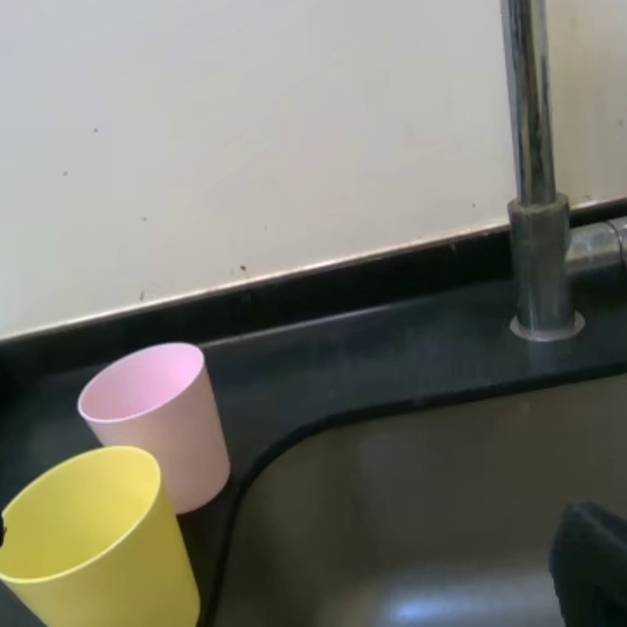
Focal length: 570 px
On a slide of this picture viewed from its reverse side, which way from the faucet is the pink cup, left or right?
Right
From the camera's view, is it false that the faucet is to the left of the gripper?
Yes
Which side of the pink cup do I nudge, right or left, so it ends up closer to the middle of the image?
Left
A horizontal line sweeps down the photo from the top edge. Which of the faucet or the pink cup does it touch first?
The faucet
